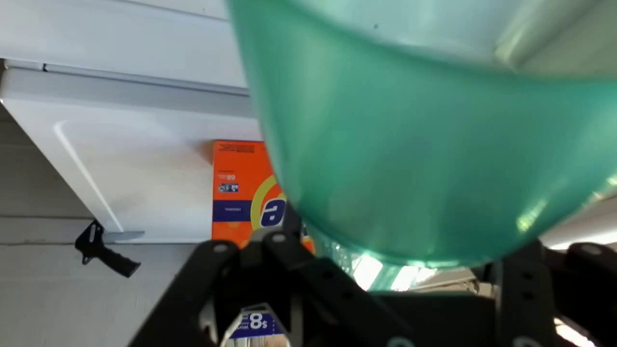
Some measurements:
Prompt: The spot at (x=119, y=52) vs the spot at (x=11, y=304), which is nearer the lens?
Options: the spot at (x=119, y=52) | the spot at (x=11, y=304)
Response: the spot at (x=119, y=52)

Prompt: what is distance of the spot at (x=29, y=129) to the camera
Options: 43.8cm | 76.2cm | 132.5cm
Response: 43.8cm

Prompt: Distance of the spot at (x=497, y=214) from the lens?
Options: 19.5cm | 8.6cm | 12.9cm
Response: 12.9cm

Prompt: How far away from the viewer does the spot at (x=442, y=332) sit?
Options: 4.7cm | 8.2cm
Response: 8.2cm

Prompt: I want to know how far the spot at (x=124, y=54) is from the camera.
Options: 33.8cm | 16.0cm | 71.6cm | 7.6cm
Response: 33.8cm

